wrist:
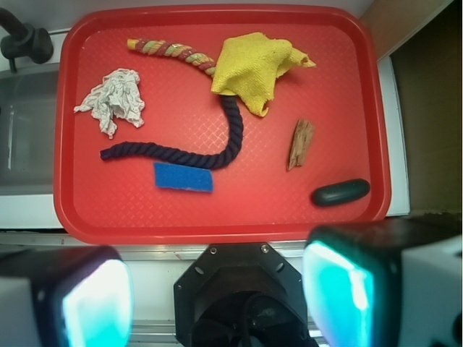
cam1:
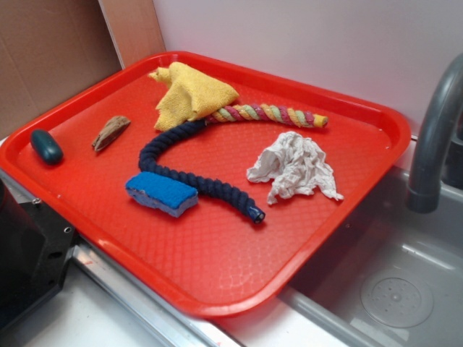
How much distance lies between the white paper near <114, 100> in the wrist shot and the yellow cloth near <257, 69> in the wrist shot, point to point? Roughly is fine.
171 millimetres

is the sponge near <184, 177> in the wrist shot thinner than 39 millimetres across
yes

